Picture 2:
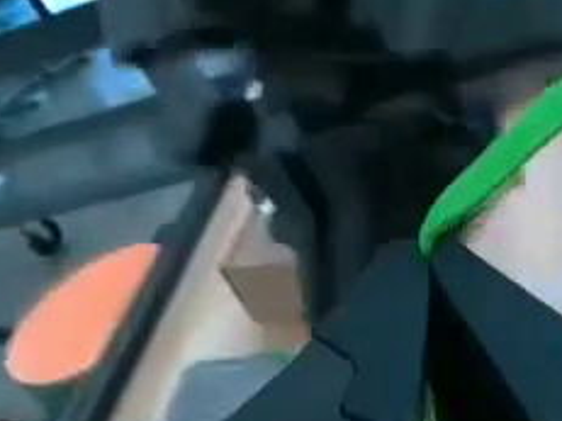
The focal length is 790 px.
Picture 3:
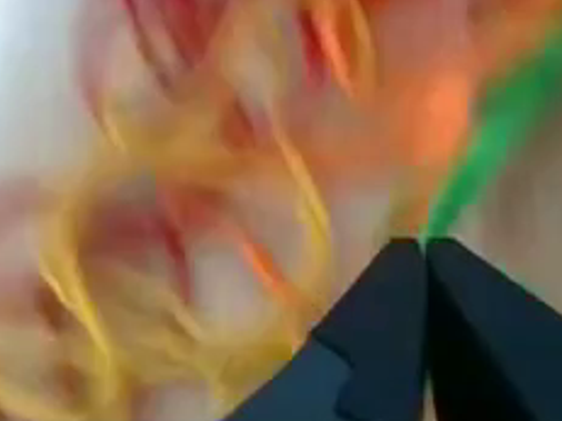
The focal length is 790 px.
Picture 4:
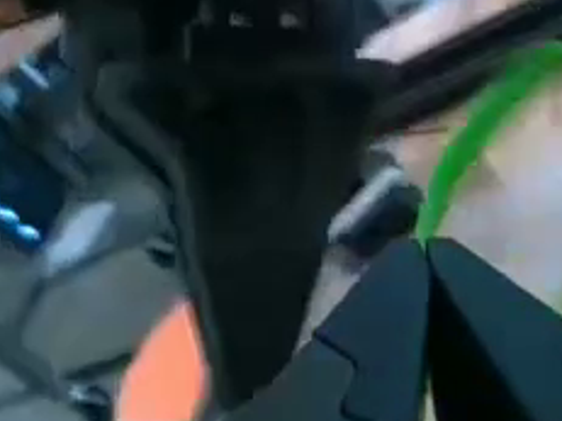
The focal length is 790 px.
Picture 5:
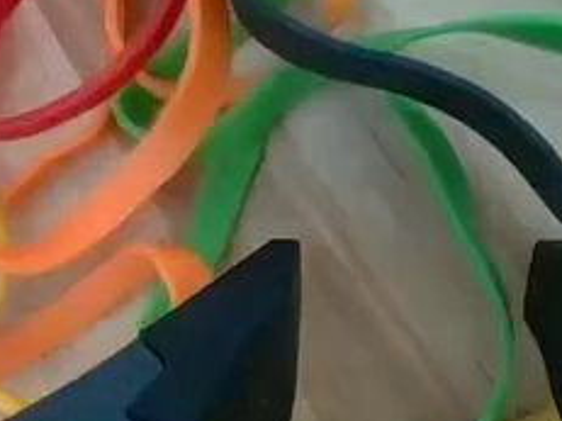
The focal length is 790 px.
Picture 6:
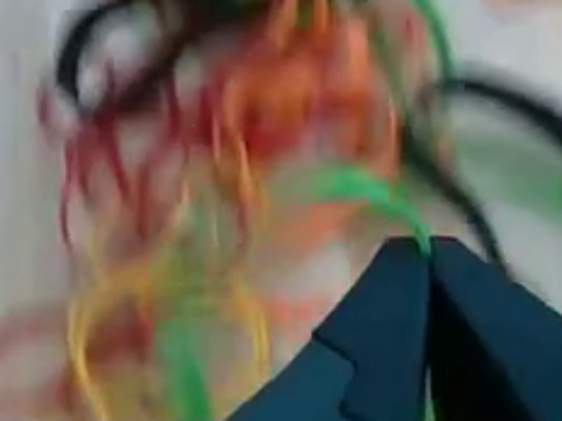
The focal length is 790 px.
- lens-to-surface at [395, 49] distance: 26.8 cm.
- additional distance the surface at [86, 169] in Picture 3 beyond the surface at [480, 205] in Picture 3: 3.8 cm.
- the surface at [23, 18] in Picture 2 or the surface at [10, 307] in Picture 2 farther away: The surface at [10, 307] in Picture 2.
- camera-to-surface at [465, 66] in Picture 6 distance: 26.9 cm.
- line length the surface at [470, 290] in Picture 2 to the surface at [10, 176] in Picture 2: 225.4 cm.
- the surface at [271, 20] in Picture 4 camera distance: 15.7 cm.
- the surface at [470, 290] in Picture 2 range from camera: 8.5 cm.
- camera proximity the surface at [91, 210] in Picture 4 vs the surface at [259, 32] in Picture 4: The surface at [259, 32] in Picture 4.
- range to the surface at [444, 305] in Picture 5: 11.6 cm.
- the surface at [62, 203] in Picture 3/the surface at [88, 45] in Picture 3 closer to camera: The surface at [62, 203] in Picture 3.
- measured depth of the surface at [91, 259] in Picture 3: 16.6 cm.
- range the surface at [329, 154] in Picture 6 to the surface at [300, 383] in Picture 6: 19.5 cm.
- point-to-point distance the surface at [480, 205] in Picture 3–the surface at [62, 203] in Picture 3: 8.7 cm.
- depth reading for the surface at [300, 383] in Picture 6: 6.7 cm.
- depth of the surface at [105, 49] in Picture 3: 19.4 cm.
